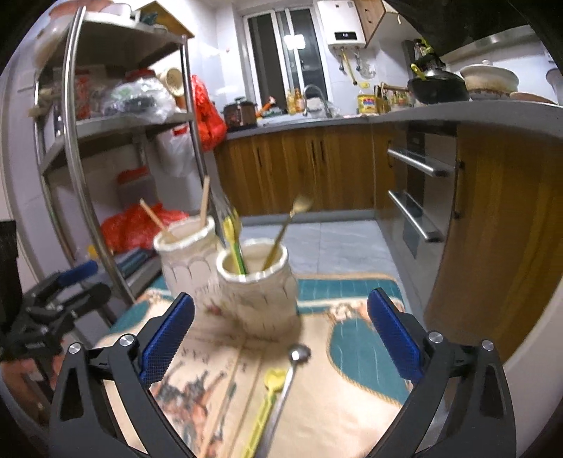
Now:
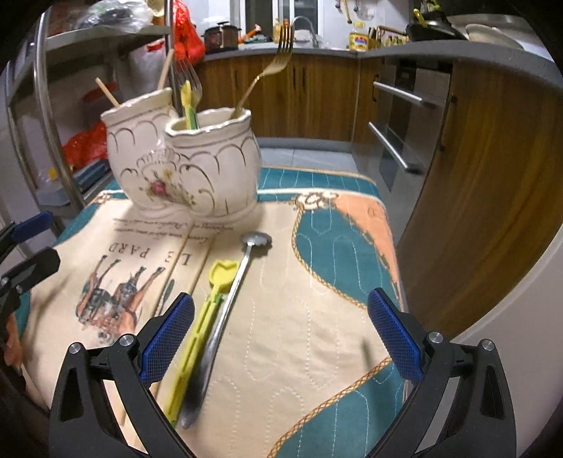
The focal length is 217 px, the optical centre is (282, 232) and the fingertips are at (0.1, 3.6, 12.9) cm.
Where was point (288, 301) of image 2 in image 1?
[325, 396]
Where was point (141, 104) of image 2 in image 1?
[194, 245]
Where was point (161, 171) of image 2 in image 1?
[217, 300]
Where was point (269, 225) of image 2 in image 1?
[307, 336]
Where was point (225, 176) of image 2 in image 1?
[272, 308]
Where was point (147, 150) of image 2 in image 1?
[203, 283]
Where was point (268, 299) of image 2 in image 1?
[310, 396]
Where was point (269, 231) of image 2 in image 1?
[308, 342]
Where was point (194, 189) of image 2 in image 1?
[247, 317]
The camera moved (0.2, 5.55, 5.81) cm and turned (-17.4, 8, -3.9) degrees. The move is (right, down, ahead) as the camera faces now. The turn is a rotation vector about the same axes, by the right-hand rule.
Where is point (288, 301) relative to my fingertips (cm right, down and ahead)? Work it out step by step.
Same point in image 1: (325, 396)
Lens distortion: too large to triangulate
Estimated depth ≈ 14.7 cm
Right of the camera ≈ 0.5 cm
Down from the camera ≈ 4.8 cm
From the fingertips = (right, down, depth) - fingertips = (0.5, 4.8, 14.7) - (0.1, 3.6, 12.9) = (0.4, 1.2, 1.8) cm
Between the fingers? maybe
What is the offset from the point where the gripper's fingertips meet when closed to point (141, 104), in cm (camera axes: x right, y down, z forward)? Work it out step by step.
Same point in image 1: (194, 245)
Lens distortion: too large to triangulate
Estimated depth ≈ 13.6 cm
Right of the camera ≈ -12.3 cm
Down from the camera ≈ -11.3 cm
From the fingertips = (right, down, depth) - fingertips = (-12.3, -11.3, 13.6) - (0.1, 3.6, 12.9) = (-12.4, -14.9, 0.7) cm
Between the fingers? no
